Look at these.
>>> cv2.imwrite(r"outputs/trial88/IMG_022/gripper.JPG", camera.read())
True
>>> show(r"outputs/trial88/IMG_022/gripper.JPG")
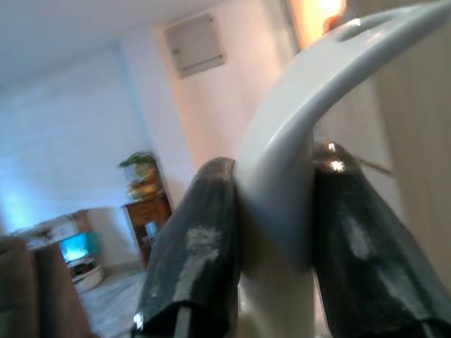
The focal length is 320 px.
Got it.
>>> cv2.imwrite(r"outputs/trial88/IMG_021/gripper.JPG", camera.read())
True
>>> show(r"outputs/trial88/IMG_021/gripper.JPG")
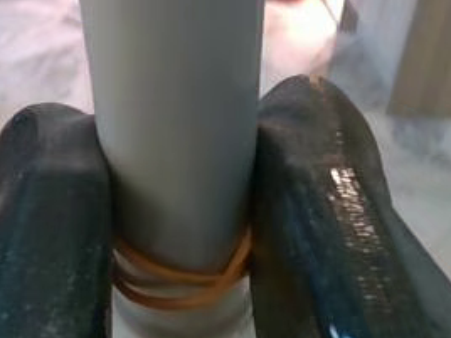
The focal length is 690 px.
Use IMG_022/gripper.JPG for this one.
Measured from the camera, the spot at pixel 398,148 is 0.794 m away.
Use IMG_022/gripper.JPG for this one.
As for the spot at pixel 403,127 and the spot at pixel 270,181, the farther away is the spot at pixel 403,127.
